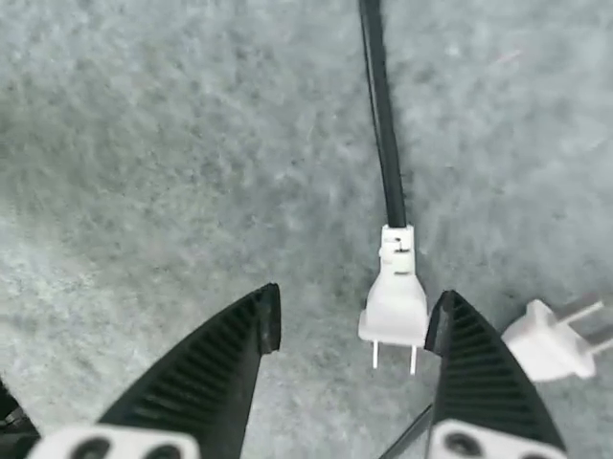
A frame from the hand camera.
How much more remote from the camera is the point at (370,190) than the point at (213,416) in m?
0.053 m
Distance of the white two-prong plug at (395,306) from the lens in m?
0.138 m
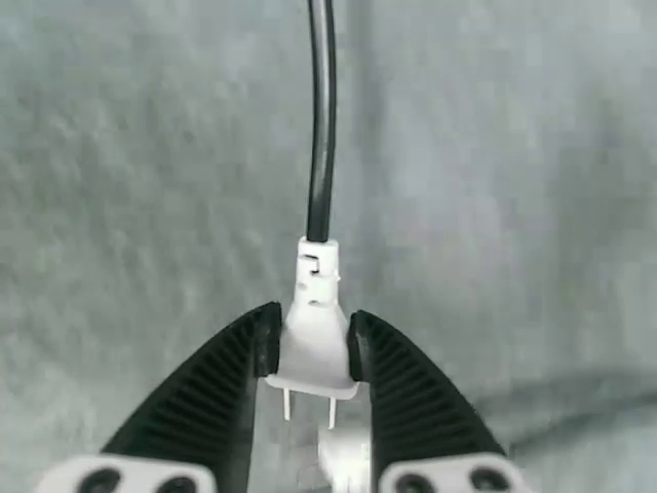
How much more remote from the camera is the point at (344,290) than the point at (585,45) in m?
0.032 m
Distance of the two-prong plug at (314,355) from the lens in m?
0.117 m
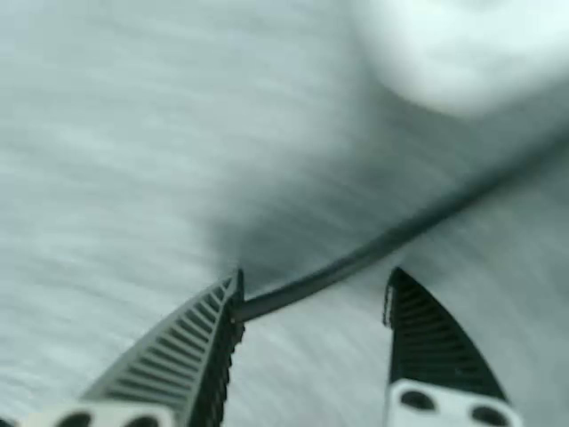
How much more remote from the camera is the point at (397,192) than the point at (94,409) in m?
0.053 m
Distance of the point at (431,255) from the lens in m?
0.133 m
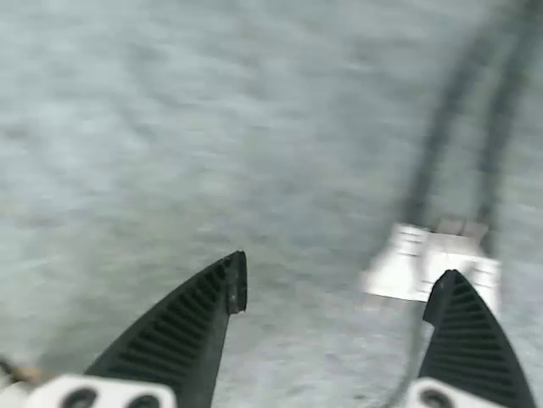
Distance of the white socket at (433,259) from the lens in m?
0.198 m
